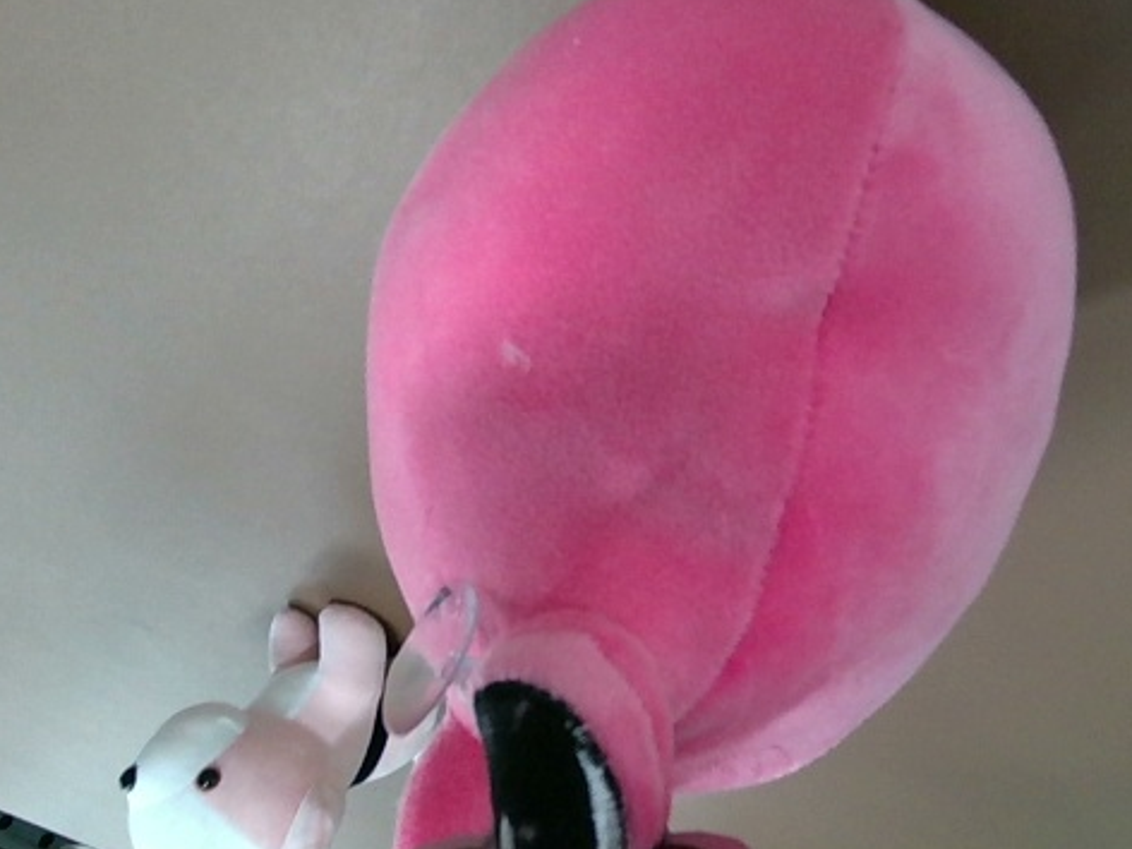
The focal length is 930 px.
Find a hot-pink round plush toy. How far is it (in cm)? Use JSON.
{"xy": [723, 312], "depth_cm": 12.4}
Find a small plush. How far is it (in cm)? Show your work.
Pixel: (238, 787)
Edge pixels: (220, 702), (338, 825)
Apparent span = √((338 - 220)² + (825 - 702)²) = 170 px
Physical span ≈ 9.4 cm
Depth = focal length × physical span / apparent span = 930 × 9.4 / 170 = 51.4 cm
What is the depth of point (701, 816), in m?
0.666
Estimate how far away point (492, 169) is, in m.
0.138
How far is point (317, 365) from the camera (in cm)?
39.7
